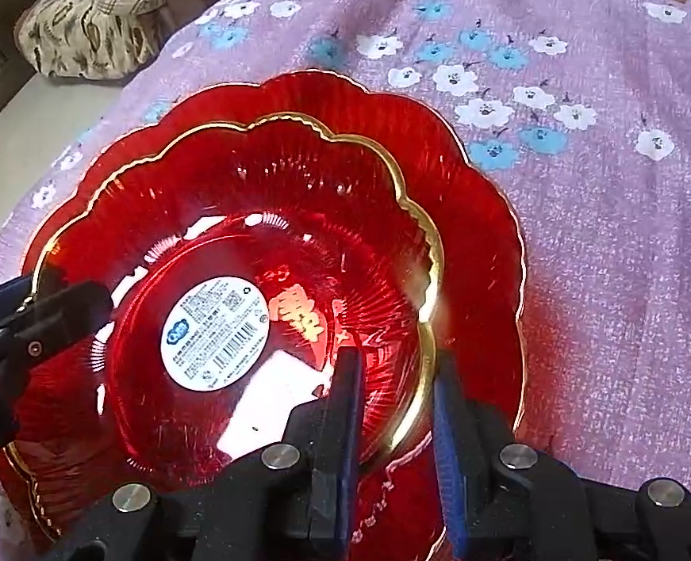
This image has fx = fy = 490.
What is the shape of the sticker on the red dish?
Oval

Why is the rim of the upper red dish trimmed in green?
The rim of the upper red dish is trimmed in gold, not green.

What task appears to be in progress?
Handling red dishes with a gripper

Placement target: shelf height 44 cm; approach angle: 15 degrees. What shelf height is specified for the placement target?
The specified shelf height is 44 cm.

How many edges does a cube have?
A cube has twelve edges.

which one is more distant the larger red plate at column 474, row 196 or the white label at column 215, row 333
the white label

